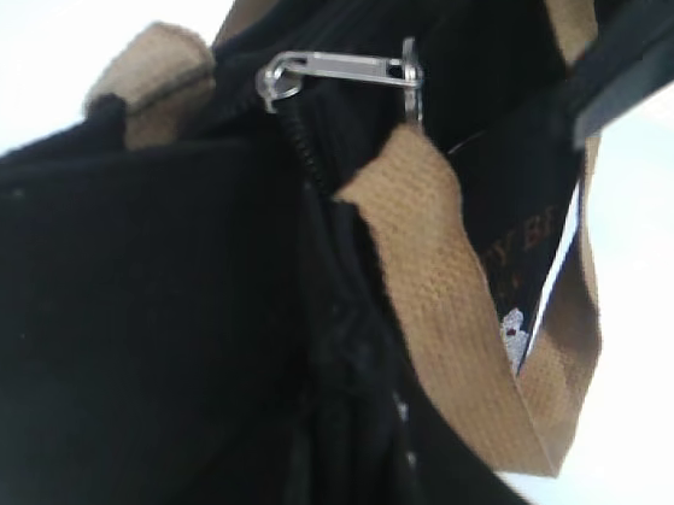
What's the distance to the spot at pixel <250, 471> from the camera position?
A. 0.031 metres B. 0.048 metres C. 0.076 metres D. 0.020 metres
C.
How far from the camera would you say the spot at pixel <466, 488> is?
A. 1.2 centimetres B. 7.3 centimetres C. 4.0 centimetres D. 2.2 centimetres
B.
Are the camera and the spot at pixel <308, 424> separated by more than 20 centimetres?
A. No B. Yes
A.
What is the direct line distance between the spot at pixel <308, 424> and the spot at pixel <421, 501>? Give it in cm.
2.3 centimetres
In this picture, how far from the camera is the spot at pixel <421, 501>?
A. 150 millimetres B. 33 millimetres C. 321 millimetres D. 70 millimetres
D.
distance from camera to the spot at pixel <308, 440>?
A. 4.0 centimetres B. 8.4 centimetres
B.
